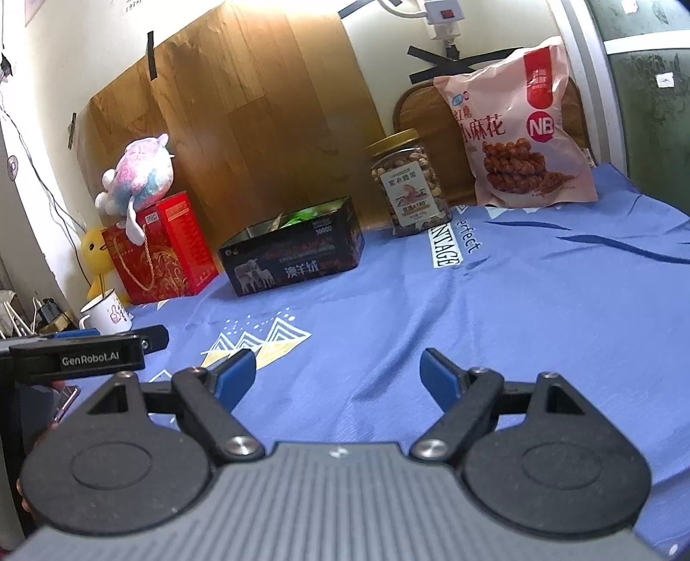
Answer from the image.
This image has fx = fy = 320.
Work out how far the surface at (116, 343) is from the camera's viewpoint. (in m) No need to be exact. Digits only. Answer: 0.14
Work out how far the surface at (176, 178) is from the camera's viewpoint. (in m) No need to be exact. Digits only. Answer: 0.61
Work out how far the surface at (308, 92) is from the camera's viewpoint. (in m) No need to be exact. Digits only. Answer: 0.49
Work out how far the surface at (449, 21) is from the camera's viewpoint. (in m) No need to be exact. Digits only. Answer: 0.36
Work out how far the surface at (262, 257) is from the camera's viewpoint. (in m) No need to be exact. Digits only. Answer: 0.45
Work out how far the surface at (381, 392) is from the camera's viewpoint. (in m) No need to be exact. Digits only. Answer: 0.21
